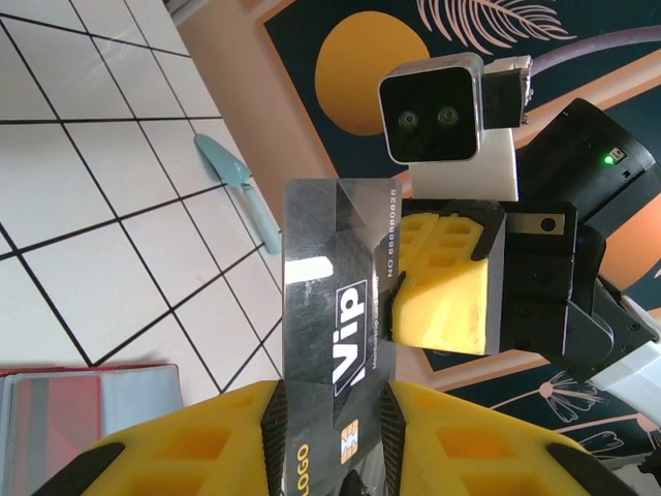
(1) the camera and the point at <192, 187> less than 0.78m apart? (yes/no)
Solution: yes
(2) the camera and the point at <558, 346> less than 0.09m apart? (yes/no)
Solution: no
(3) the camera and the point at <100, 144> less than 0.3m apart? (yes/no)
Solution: no
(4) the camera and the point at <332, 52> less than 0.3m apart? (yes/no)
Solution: no
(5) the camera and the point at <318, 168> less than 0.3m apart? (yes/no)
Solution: no
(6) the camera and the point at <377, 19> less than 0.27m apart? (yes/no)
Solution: no
